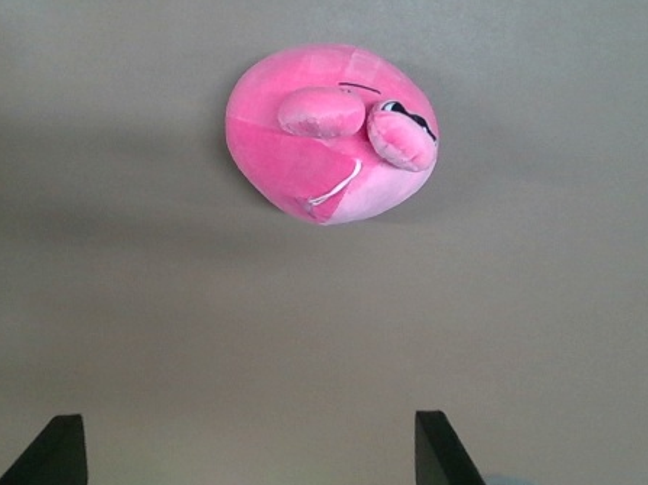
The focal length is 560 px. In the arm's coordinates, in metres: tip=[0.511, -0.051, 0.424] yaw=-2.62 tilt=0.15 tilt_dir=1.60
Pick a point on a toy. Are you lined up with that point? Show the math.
Toy: at (331, 131)
Spot straight below the gripper: (297, 200)
Gap right in the picture ~ 0.027 m
Gap up in the picture ~ 0.063 m
Picture right, in the arm's axes = (cos(yaw), sin(yaw)) = (cos(-2.62), sin(-2.62)) = (-0.867, -0.498)
Picture up, in the arm's axes = (-sin(yaw), cos(yaw)) = (0.498, -0.867)
Move = gap right * picture right + gap up * picture up = 0.027 * (-0.867, -0.498) + 0.063 * (0.498, -0.867) = (0.008, -0.068) m
Target = tip + move = (0.511, -0.051) + (0.008, -0.068) = (0.519, -0.119) m
Distance to move = sqrt(0.008**2 + (-0.068)**2) = 0.068 m
Lined up (within 0.02 m)? 0.068 >= 0.02, so no
